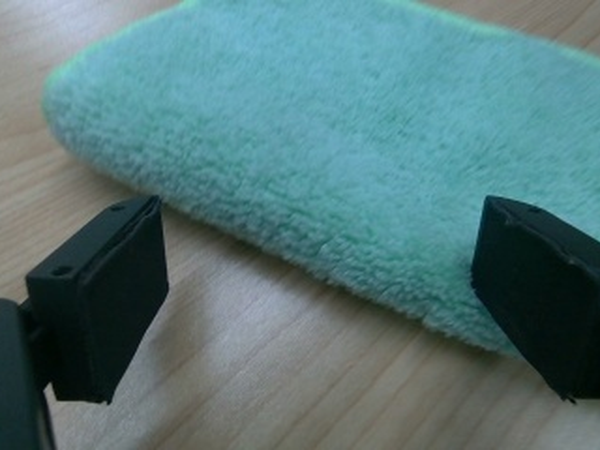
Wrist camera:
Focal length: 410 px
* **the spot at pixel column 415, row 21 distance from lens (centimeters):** 15.9
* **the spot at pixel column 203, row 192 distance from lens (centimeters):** 11.5
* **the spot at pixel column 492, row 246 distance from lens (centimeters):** 9.2
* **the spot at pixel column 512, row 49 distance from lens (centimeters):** 15.6
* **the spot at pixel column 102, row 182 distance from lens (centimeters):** 13.0
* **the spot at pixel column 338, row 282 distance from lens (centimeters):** 11.5
